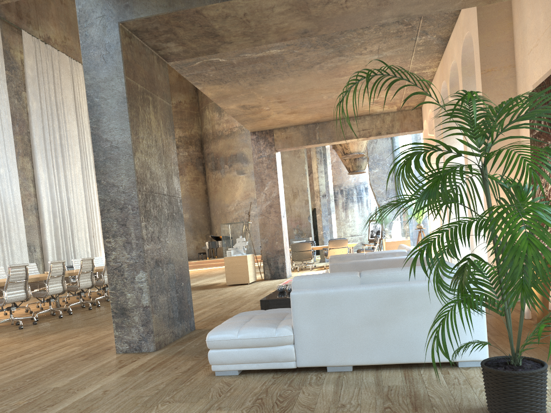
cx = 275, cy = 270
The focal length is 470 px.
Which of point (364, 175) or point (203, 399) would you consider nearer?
point (203, 399)

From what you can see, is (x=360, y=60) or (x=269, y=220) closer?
(x=360, y=60)

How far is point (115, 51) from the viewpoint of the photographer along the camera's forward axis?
15.2ft

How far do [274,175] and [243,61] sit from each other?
16.0 feet

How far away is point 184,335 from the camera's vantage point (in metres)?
5.56

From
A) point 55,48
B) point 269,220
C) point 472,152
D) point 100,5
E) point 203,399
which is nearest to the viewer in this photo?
point 472,152

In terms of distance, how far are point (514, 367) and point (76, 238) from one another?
17.5 m

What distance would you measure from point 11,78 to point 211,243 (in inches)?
476

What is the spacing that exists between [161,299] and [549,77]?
4.38 meters

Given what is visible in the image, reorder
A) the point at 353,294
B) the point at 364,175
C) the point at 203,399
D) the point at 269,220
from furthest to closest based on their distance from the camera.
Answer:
the point at 364,175 → the point at 269,220 → the point at 353,294 → the point at 203,399

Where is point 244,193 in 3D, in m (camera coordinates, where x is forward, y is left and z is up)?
(26.11, 1.74, 4.26)

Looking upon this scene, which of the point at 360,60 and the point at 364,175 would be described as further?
the point at 364,175

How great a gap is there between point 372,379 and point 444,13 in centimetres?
552

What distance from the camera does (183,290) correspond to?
5.62 m

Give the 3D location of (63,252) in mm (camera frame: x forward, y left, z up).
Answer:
(16675, 7466, 633)

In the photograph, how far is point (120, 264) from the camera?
15.8ft

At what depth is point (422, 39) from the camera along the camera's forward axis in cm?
721

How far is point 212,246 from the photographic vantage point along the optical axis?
25.0 meters

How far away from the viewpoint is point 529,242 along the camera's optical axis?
1897 mm

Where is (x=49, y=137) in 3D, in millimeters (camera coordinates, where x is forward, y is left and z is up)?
(16356, 7826, 4585)

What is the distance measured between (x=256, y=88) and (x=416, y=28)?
3126 millimetres

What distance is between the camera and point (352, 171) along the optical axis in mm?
20733

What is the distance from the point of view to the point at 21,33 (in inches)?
619
